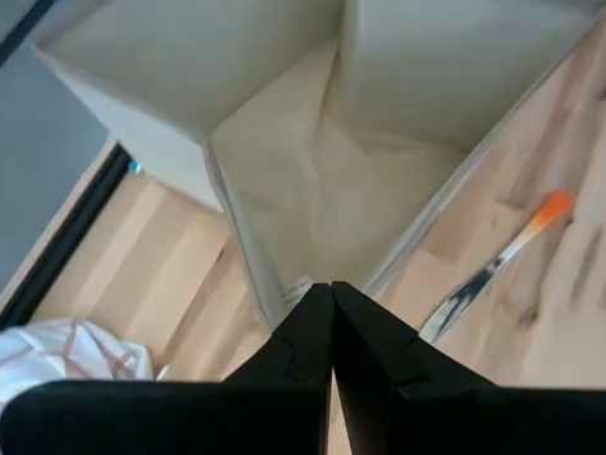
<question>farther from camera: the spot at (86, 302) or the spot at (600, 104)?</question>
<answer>The spot at (600, 104)</answer>
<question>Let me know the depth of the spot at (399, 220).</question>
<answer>419 millimeters</answer>
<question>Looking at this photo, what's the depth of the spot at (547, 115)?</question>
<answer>473 millimeters</answer>
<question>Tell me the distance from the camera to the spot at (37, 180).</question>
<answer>1246 millimeters</answer>
